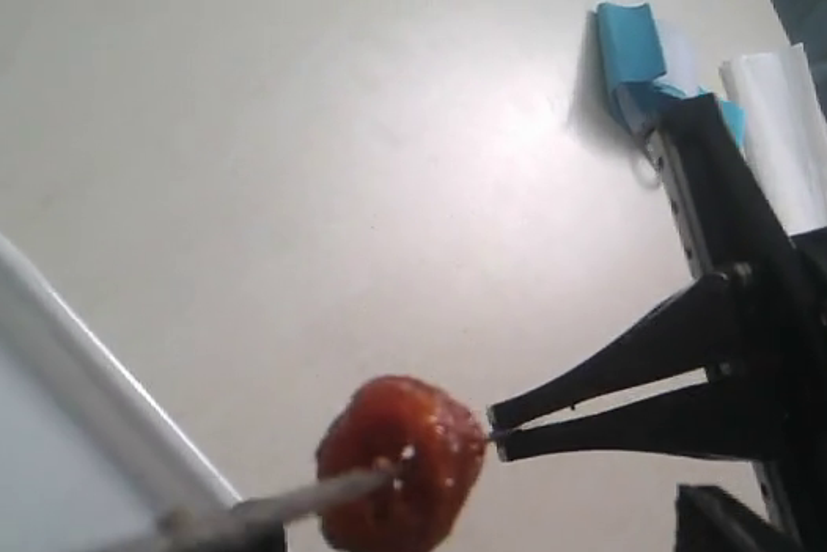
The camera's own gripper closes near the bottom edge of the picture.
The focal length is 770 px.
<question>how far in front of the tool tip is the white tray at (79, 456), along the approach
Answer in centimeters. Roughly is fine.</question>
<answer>Roughly 10 cm ahead of the tips.</answer>
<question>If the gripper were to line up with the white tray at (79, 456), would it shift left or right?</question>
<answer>The answer is left.</answer>
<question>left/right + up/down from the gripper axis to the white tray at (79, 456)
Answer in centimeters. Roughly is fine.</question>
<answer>You'd move 12 cm left and 4 cm down.</answer>
